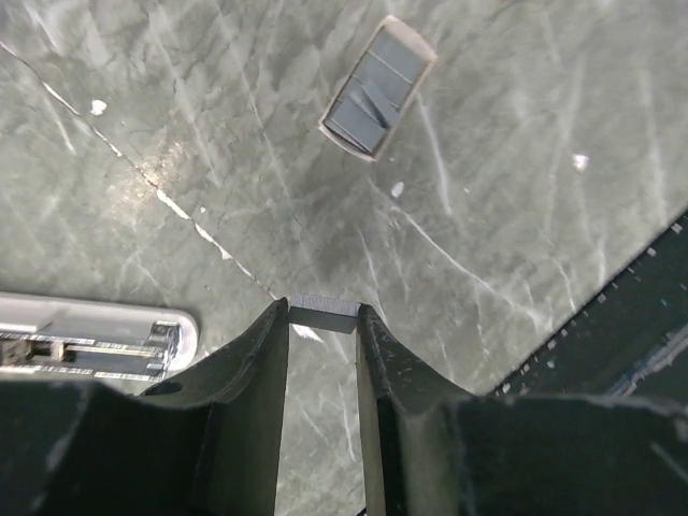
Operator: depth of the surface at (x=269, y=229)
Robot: Around 20.9 centimeters.
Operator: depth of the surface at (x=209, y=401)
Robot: Around 6.3 centimeters.
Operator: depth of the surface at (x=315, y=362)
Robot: Around 23.0 centimeters.
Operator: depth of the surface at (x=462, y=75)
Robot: Around 20.9 centimeters.
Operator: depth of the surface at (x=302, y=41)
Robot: Around 19.2 centimeters.
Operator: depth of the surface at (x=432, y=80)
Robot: Around 20.7 centimeters.
